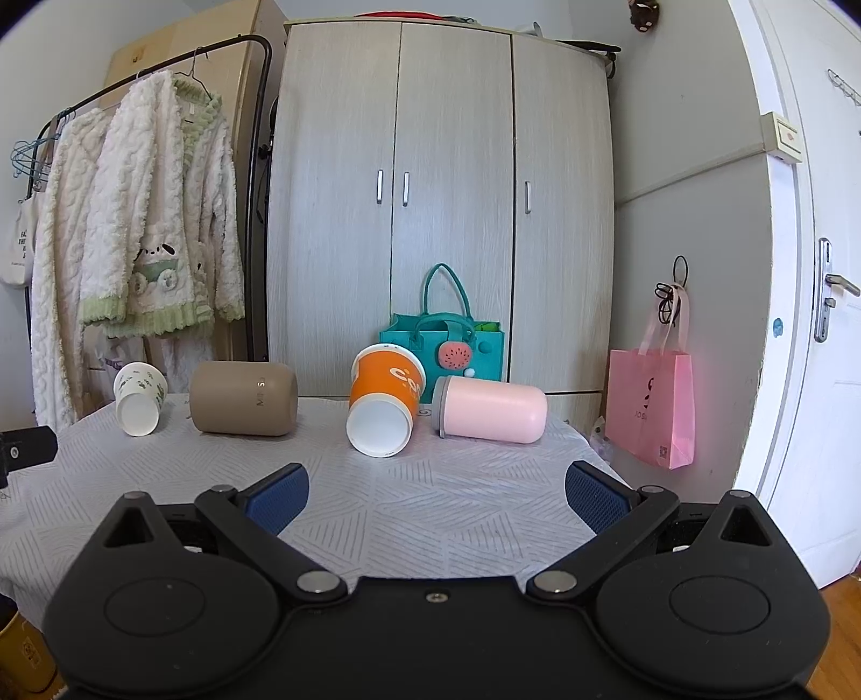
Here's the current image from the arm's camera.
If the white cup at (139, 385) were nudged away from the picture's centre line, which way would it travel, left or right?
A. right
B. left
B. left
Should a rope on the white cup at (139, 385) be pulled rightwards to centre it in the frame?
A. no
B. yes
B. yes
